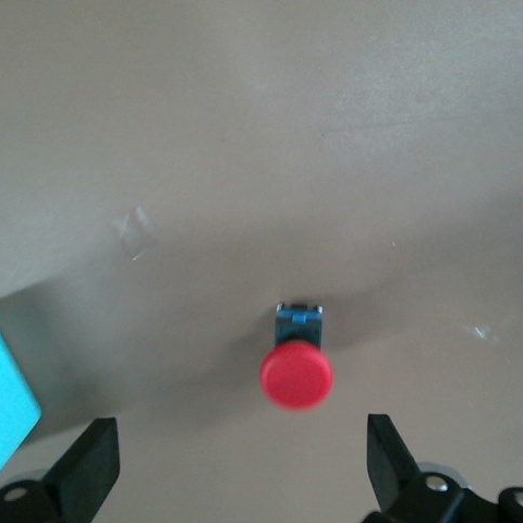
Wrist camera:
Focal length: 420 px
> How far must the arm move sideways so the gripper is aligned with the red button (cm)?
2.3 cm right.
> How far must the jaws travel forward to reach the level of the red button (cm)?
5.9 cm.
